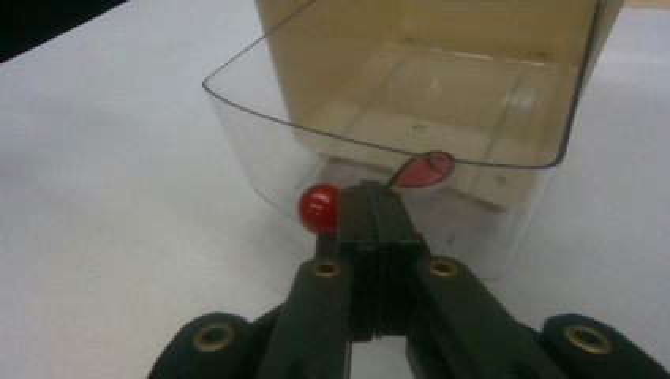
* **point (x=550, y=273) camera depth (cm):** 14.6
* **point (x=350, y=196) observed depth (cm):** 9.8
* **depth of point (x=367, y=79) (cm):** 22.4
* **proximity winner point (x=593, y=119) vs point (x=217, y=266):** point (x=217, y=266)
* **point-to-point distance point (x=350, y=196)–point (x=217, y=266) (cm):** 10.2
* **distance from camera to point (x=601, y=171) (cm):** 17.8
